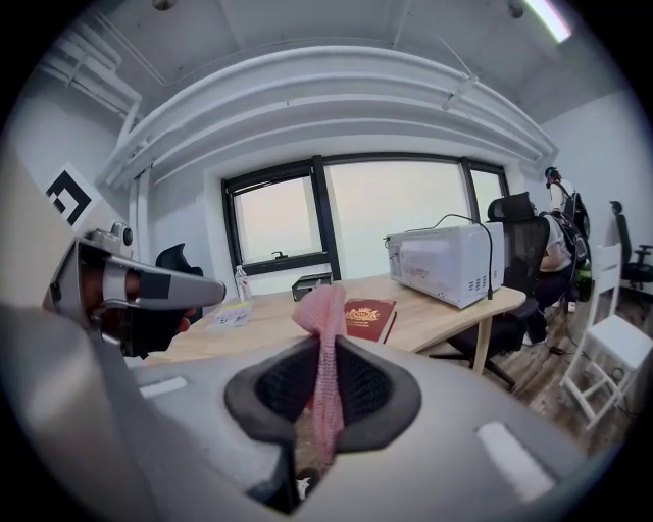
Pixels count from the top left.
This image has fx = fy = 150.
(1) For this image, is the pink cloth at (328, 312) less than 20 cm away from the camera? (Y/N)
Solution: Y
(2) Find the real distance, not the image one, between point (319, 222) and the pink cloth at (328, 312). Answer in centimetres.
Solution: Roughly 127.3 cm.
(3) please estimate depth for point (292, 242)
Answer in centimetres.
Solution: About 138.7 cm.
(4) Point (393, 245) and point (325, 239): which one is nearer to the camera?
Solution: Point (393, 245) is closer to the camera.
(5) Is point (186, 280) in front of point (319, 222), as seen from the camera? (Y/N)
Solution: Y
(6) Which is closest to the camera between point (224, 224) and point (409, 246)?
Solution: Point (409, 246), it seems.
